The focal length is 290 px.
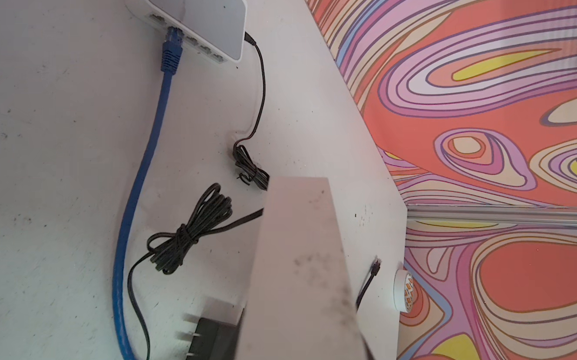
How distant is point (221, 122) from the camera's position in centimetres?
28.8

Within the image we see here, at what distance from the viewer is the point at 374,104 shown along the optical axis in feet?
2.012

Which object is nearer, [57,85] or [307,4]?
[57,85]

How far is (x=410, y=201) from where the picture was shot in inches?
35.04

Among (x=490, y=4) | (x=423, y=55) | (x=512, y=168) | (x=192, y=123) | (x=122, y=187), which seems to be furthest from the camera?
(x=512, y=168)

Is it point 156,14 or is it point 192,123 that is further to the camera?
point 192,123

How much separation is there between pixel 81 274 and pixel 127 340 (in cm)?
5.4

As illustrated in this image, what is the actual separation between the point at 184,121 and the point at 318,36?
299 mm

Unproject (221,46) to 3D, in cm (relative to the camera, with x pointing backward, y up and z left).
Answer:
(-26.1, 11.6, 6.1)

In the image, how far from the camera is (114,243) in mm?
209

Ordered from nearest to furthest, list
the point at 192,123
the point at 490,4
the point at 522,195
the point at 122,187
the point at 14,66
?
1. the point at 14,66
2. the point at 122,187
3. the point at 192,123
4. the point at 490,4
5. the point at 522,195

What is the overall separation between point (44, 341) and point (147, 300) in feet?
0.199

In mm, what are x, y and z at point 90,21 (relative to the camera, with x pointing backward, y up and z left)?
(-194, 102, 135)

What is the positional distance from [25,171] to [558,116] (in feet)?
2.442

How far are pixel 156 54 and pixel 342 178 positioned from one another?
1.171 ft

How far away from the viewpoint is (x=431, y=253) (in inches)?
33.00

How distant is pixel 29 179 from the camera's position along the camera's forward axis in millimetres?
171

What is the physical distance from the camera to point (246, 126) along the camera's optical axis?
31.7 cm

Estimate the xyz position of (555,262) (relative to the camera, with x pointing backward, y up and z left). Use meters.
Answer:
(-0.685, -0.177, -0.627)

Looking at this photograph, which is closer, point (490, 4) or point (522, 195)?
point (490, 4)

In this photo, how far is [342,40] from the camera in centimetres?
50.7

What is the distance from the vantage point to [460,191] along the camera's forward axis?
785 mm

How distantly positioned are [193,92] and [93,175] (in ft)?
0.345
